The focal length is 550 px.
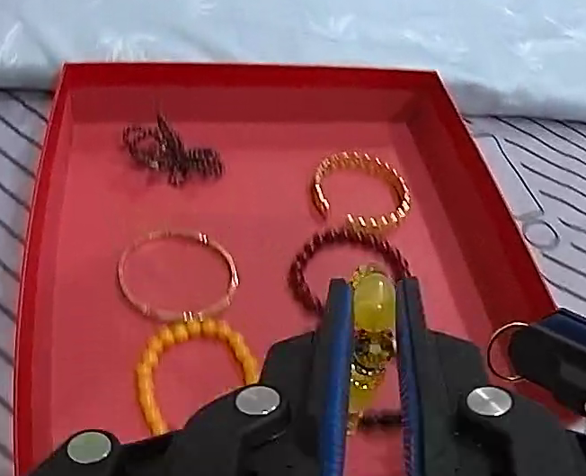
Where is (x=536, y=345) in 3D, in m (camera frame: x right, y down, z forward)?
(0.074, 0.035, 0.158)

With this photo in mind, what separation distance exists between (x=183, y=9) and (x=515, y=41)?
0.269 m

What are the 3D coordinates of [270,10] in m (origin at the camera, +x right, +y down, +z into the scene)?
(-0.020, -0.164, 0.378)

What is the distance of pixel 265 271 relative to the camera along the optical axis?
294mm

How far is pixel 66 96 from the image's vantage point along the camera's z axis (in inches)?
12.04

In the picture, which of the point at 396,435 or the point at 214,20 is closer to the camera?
the point at 396,435

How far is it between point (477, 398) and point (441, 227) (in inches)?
10.12

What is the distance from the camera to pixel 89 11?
0.338 metres

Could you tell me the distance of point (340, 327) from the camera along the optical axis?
105 millimetres

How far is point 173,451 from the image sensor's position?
74 millimetres

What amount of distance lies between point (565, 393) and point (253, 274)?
7.16 inches

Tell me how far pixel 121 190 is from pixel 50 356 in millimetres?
109

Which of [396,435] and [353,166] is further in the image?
[353,166]

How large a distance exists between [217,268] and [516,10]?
0.366 m

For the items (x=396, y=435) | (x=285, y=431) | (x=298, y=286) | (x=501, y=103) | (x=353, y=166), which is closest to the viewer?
(x=285, y=431)

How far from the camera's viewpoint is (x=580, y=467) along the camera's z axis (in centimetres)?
6.4

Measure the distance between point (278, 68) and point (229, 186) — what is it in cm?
7.7

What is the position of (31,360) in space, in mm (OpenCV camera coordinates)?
(-111, 54, 212)

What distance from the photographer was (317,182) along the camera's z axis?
32.6 centimetres

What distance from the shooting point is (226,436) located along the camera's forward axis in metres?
0.077

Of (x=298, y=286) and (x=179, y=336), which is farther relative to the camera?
(x=298, y=286)

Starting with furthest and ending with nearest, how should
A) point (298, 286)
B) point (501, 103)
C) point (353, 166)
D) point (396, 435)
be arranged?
point (501, 103), point (353, 166), point (298, 286), point (396, 435)

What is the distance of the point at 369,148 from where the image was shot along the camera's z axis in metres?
0.358
